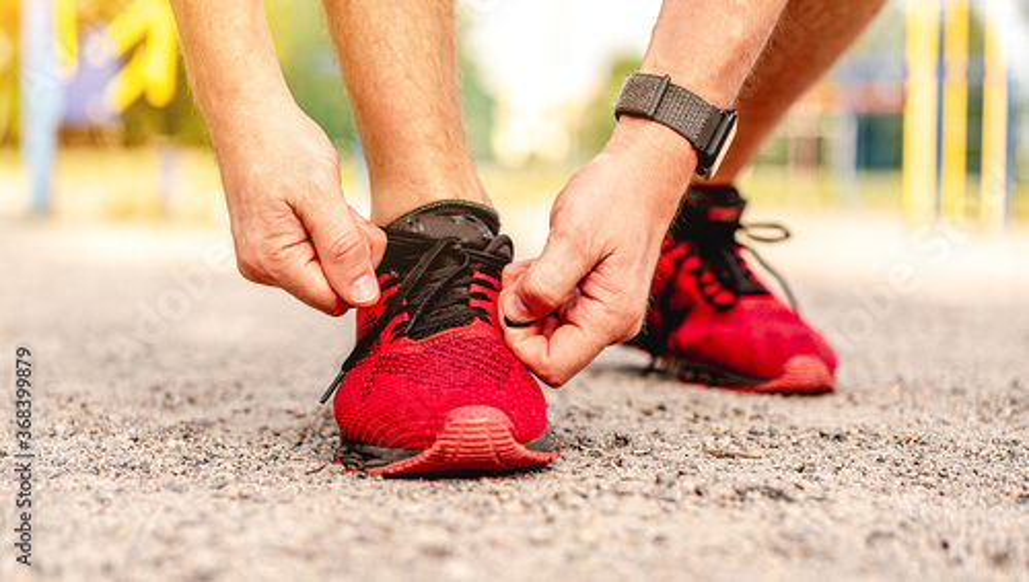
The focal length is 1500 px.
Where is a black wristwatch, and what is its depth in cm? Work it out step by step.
Position in the image: (680, 116)
Edges: (626, 81), (727, 147)
Span in pixels = sqrt((727 - 626)^2 + (147 - 81)^2) = 121 px
Physical span: about 6.2 cm
Depth = focal length * physical span / span in pixels = 1500 * 6.2 / 121 = 76.9 cm
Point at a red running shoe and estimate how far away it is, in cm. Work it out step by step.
Position in the image: (439, 358)
Edges: (439, 471), (441, 202)
Span in pixels = sqrt((441 - 439)^2 + (471 - 202)^2) = 269 px
Physical span: about 13.7 cm
Depth = focal length * physical span / span in pixels = 1500 * 13.7 / 269 = 76.4 cm
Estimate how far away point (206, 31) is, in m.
0.767
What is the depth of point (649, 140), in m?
0.768
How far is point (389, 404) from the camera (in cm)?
74.6
